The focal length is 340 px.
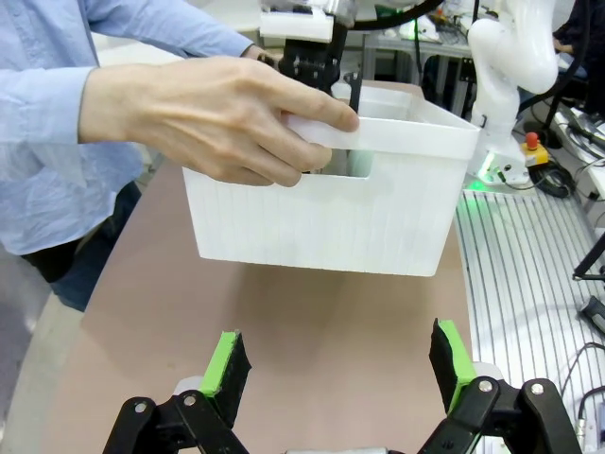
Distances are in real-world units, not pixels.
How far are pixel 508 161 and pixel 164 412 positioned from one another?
3.076ft

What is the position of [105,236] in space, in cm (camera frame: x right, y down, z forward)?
(-42.8, 0.7, 65.8)

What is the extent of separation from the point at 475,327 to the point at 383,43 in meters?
1.65

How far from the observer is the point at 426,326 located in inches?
17.71

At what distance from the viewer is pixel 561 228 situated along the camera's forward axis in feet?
2.37

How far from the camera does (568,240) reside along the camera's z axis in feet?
2.28

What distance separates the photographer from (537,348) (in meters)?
0.54

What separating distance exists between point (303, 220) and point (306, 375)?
227 mm

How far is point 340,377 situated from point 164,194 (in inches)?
18.88

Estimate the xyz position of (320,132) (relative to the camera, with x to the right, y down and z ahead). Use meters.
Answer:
(0.013, -0.071, 0.235)

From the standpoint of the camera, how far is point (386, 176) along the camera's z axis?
264 millimetres

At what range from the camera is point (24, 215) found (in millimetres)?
427

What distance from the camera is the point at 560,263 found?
2.145ft

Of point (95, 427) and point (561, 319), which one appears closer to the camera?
point (95, 427)

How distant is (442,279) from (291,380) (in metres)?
0.27

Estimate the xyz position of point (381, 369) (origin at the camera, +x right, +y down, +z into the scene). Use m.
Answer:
(0.102, 0.177, 0.415)

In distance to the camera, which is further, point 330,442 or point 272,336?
point 272,336

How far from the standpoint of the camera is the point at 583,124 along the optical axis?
0.83 metres

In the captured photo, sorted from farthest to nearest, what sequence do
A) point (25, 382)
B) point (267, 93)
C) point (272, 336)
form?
point (25, 382), point (272, 336), point (267, 93)

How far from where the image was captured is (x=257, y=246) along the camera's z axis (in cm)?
32.2

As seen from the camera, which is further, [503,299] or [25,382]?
[25,382]

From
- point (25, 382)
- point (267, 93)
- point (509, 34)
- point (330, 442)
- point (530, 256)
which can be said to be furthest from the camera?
point (25, 382)

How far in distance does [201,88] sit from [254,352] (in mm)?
352
